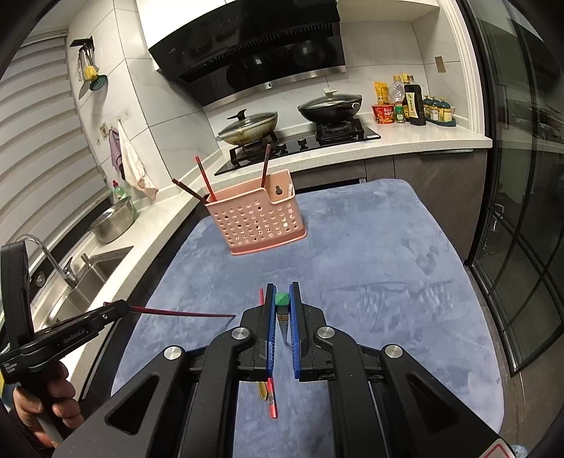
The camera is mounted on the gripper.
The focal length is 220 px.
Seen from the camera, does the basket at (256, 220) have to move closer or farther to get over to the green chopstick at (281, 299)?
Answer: closer
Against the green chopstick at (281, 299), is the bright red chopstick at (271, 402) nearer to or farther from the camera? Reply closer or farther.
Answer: farther
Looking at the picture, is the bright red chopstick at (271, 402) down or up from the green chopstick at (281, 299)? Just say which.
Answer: down
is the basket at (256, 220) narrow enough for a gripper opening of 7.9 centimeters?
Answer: no
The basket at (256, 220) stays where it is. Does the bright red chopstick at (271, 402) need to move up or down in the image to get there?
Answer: up
